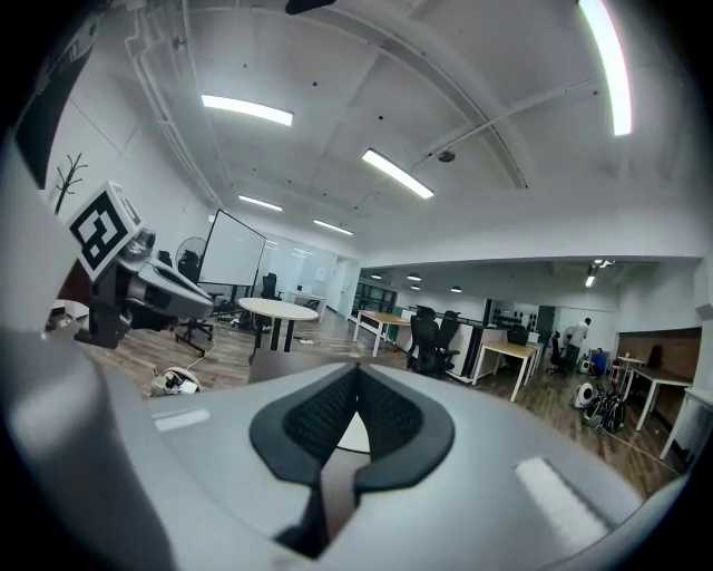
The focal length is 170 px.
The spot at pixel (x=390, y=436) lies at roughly 7 cm from the camera.
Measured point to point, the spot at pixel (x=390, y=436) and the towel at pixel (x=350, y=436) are 43 cm apart.
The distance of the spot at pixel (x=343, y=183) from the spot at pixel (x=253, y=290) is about 309 cm.
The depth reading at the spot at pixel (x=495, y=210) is 231 cm.
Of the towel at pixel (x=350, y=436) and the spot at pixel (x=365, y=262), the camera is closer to the towel at pixel (x=350, y=436).
